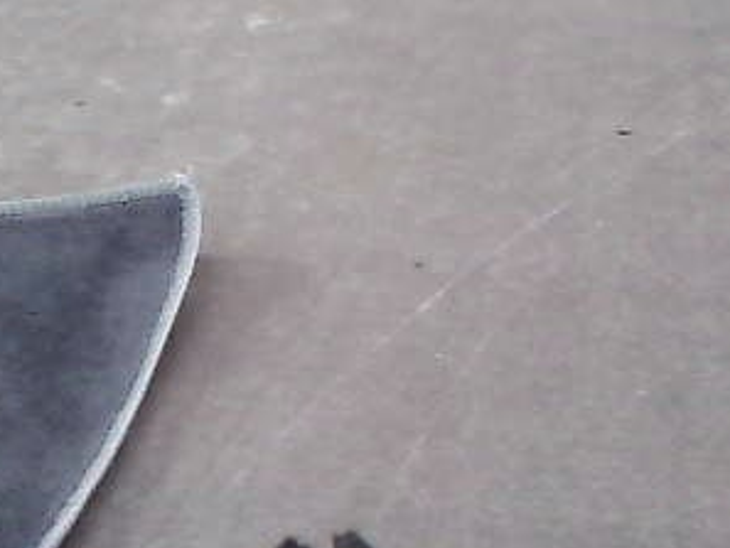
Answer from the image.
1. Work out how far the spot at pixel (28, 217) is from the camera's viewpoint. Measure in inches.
Its depth is about 15.0 in.
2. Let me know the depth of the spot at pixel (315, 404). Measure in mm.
It's about 312 mm away.
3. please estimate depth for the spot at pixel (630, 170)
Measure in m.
I'd estimate 0.422 m.
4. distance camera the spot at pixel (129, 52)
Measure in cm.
It's 51.6 cm away.
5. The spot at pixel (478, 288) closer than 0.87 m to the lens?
yes
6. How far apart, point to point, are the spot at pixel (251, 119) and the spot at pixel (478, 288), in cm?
Best guess: 14.8 cm.
